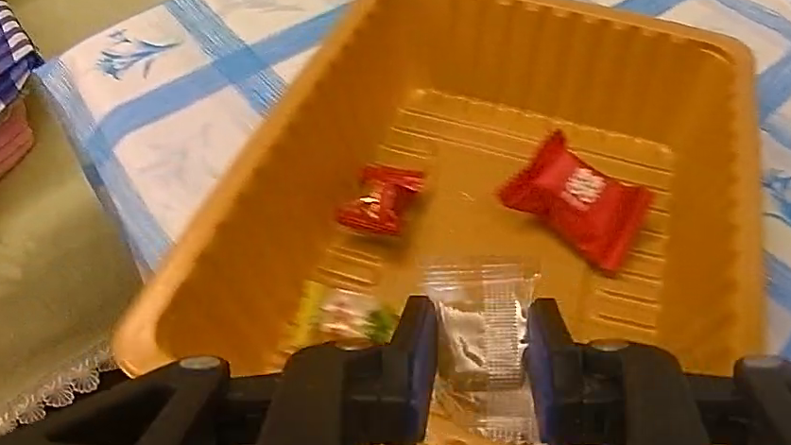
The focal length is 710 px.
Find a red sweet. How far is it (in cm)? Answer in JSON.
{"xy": [595, 211], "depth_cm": 32.3}
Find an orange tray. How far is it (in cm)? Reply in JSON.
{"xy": [443, 74], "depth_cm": 40.7}
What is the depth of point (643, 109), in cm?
38.7
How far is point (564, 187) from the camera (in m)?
0.33
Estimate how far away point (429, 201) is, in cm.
35.2
